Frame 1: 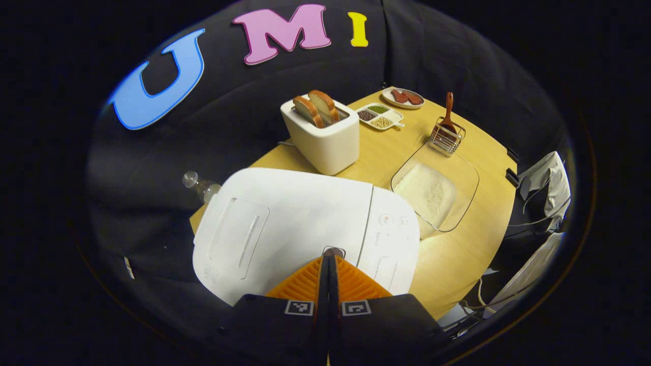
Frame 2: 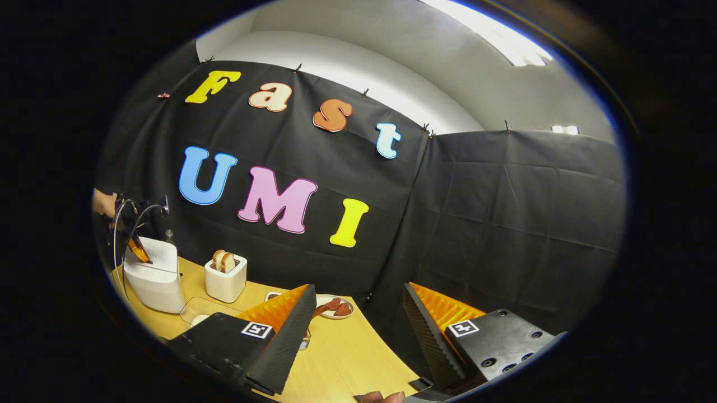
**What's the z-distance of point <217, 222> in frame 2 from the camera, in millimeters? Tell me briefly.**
I'd say 689 mm.

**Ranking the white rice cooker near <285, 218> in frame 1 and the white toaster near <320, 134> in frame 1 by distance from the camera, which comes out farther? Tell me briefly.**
I'd go with the white toaster.

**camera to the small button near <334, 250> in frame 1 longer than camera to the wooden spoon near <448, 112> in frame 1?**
no

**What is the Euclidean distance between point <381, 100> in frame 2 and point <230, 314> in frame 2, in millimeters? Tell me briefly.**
The distance is about 1704 mm.

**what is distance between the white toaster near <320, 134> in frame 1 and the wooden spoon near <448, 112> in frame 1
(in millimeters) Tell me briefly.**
Estimated: 417 mm.

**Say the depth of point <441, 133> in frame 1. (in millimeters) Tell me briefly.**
Looks like 383 mm.

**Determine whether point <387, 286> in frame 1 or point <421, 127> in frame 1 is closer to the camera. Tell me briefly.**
Point <387, 286> in frame 1 is closest.

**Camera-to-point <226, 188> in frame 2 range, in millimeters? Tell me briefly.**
About 708 mm from the camera.

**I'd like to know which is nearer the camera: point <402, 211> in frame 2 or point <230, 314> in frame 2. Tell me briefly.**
Point <230, 314> in frame 2 is nearer.

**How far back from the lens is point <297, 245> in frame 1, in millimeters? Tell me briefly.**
Maybe 153 mm.

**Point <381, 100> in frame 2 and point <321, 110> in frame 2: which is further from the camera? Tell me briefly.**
That would be point <381, 100> in frame 2.

